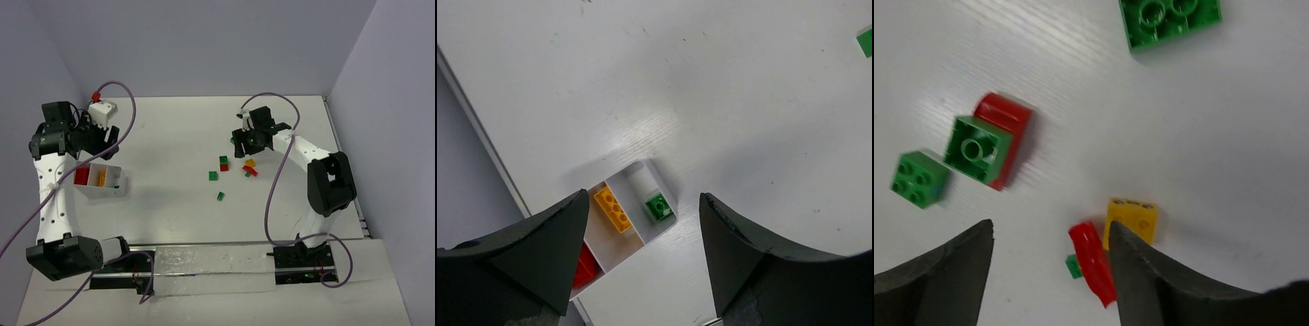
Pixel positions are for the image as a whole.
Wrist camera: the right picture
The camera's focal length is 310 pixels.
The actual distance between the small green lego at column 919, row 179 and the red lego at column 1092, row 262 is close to 14 cm.
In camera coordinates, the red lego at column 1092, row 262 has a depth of 21 cm.
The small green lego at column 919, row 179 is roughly 4 cm across.
